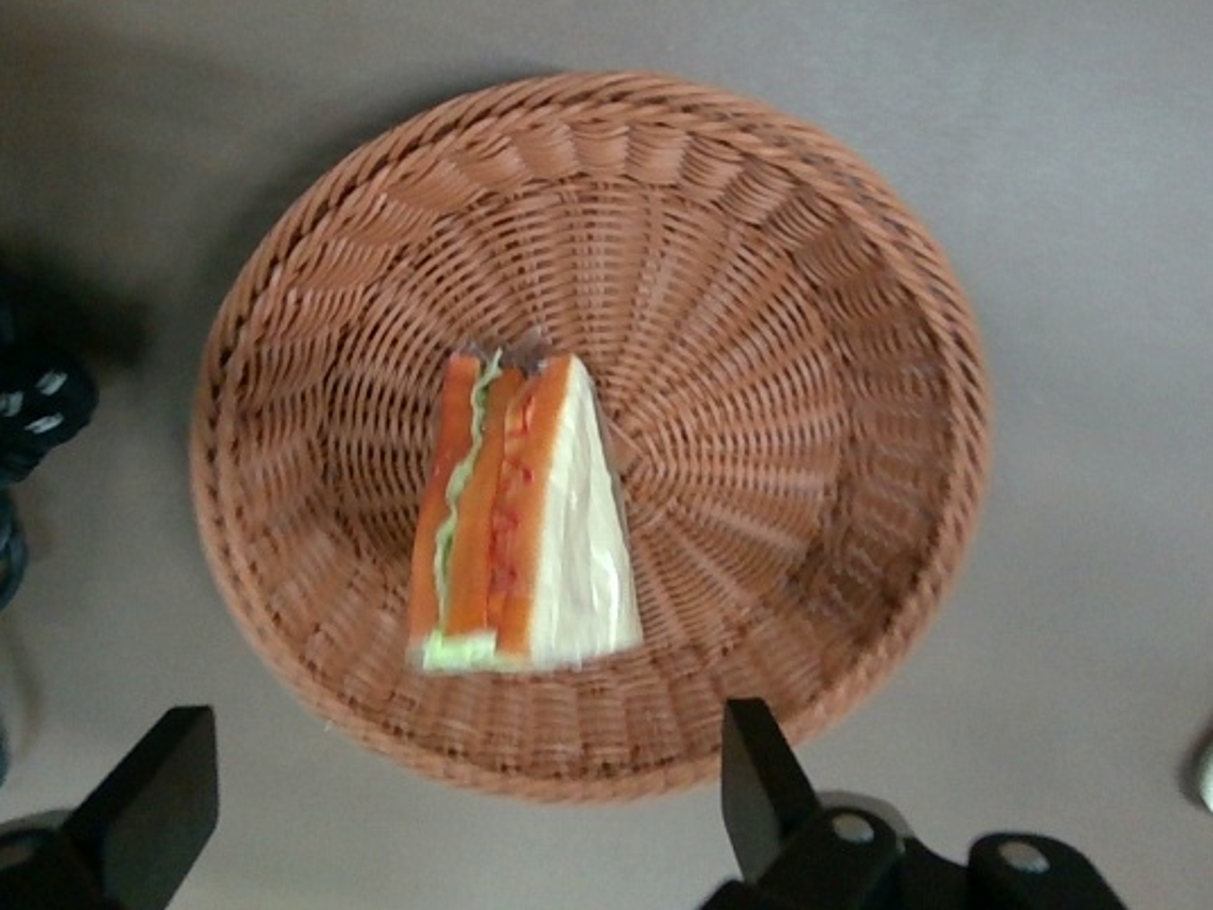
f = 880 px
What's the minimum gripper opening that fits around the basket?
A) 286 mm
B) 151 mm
A
